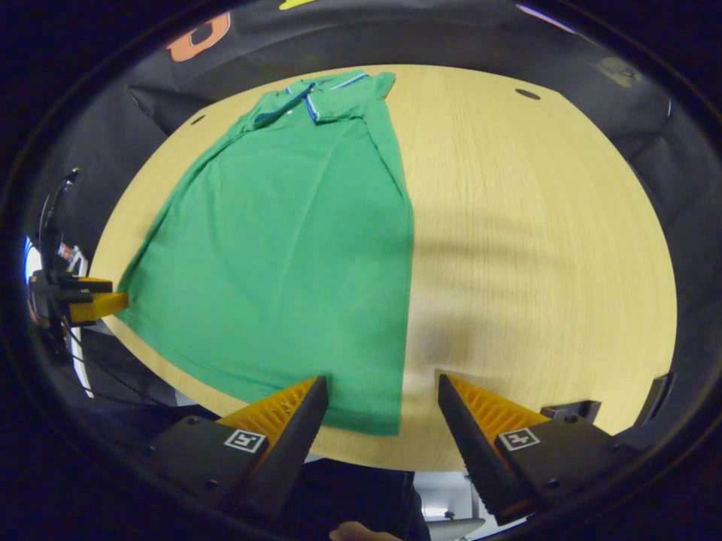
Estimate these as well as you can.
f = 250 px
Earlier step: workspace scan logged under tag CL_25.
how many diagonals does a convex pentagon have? A convex pentagon has five diagonals.
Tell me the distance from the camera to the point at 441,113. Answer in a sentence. The depth is 23.7 centimeters.
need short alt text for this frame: Wide-angle gripper view of a green collared garment laid out on a light wood tabletop.
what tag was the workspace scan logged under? The workspace scan was logged under tag CL_25.
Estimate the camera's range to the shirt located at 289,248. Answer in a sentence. It's roughly 19.6 centimeters from the lens.
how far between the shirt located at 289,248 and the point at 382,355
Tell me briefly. 12.1 centimeters or so.
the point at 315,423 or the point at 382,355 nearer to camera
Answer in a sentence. The point at 315,423 is closer.
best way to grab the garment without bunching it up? Pinch it lightly at an edge or corner and lift slowly so the fabric stays flat.
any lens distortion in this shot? yes, strong fisheye with dark corners
